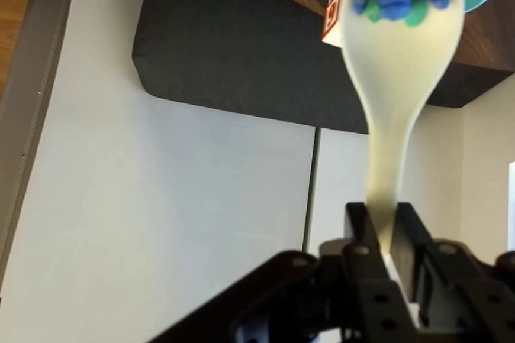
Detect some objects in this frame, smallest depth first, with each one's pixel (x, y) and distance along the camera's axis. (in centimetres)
- colorful small pebble: [419, 9], 14.6 cm
- colorful small pebble: [393, 12], 14.7 cm

